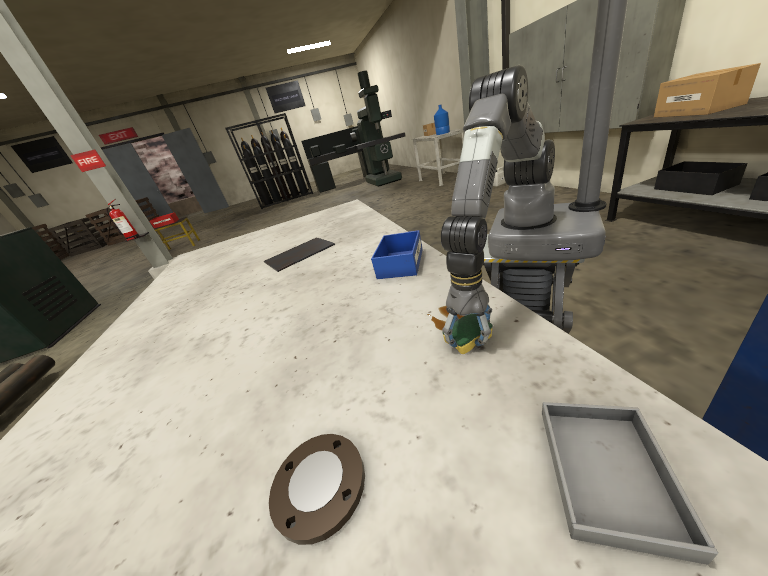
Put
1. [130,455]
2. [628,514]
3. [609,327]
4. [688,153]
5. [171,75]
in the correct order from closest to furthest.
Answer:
[628,514]
[130,455]
[609,327]
[688,153]
[171,75]

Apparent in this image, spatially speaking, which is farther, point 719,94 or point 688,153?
point 688,153

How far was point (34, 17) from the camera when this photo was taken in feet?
12.492

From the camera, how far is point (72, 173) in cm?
879.6

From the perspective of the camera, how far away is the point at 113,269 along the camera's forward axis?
19.598 ft

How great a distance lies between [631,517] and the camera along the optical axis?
1.066 feet

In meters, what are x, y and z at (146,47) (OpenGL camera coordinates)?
(-4.549, 4.606, -5.464)

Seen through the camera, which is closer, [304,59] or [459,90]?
[459,90]

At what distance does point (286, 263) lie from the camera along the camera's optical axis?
1.283 m

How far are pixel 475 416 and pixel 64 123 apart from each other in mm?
5363

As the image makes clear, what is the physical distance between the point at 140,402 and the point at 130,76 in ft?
31.287

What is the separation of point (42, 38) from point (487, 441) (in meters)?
7.705

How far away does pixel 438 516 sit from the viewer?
0.371 meters

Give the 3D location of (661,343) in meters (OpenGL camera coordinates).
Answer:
(1.479, -0.296, -1.520)

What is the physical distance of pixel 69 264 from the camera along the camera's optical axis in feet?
25.213

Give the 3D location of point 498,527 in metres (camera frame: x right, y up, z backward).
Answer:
(0.140, -0.292, -0.348)

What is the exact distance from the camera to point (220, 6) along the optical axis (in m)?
4.736

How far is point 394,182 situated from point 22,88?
7.840 metres

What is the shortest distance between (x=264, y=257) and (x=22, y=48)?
4.362m

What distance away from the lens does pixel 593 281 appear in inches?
82.10

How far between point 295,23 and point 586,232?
26.862 ft

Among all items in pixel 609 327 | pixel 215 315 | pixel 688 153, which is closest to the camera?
pixel 215 315

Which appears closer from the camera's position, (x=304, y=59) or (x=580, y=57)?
(x=580, y=57)
